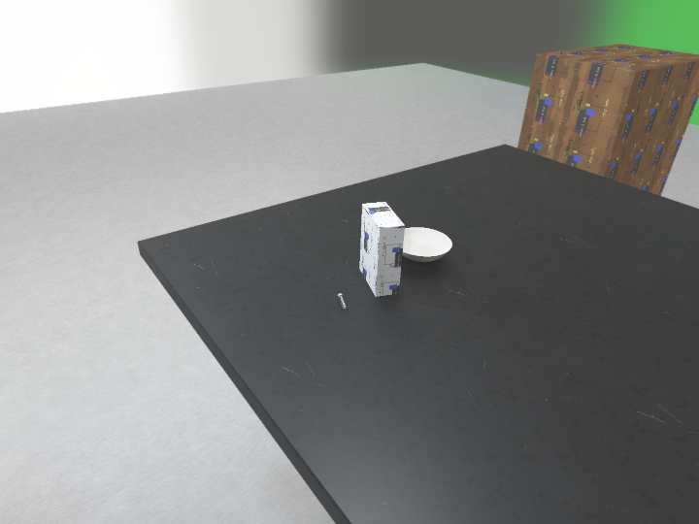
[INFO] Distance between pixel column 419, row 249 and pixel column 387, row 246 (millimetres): 169 mm
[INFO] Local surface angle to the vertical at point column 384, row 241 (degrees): 0 degrees
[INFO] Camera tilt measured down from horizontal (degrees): 31 degrees
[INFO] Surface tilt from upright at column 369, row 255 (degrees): 0 degrees
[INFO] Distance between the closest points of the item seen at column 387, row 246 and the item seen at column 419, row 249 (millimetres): 30 mm
